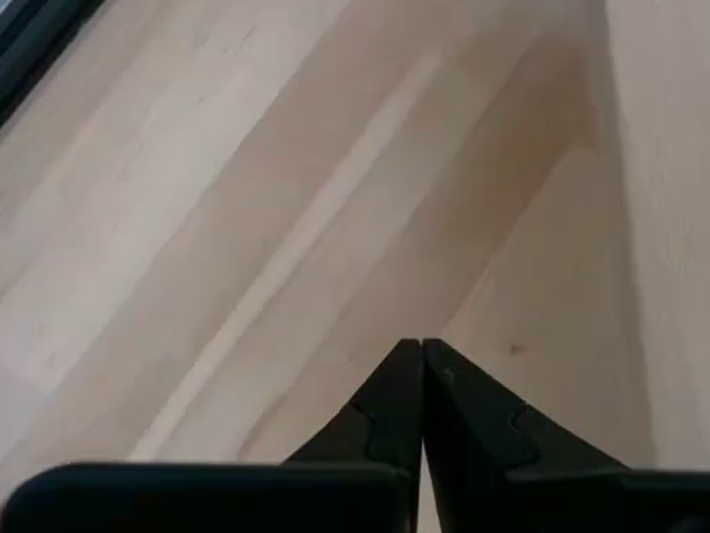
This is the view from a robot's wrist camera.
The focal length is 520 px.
Question: How long would a straight line from the surface at (472, 90) to the surface at (272, 386) be? Give it in cm.
Answer: about 18.9 centimetres

Question: Work out which of the surface at (472, 90) and the surface at (702, 290) is closer to the camera.
Answer: the surface at (702, 290)

Question: What is the distance between the camera and the surface at (272, 386)? Give it in cm.
Answer: about 26.2 centimetres

Question: Say how far the surface at (165, 378) is from the surface at (552, 16). Give it in cm.
Answer: about 28.3 centimetres

Question: Need depth of the surface at (165, 378) from the camera. Give it in cm.
Answer: about 25.9 centimetres

Question: What's the z-distance of the surface at (566, 42) from the camera? Give it in cm.
Answer: about 28.4 centimetres

Question: If I'm looking through this camera, how far away is the surface at (226, 460)? Give it in cm.
Answer: about 25.9 centimetres

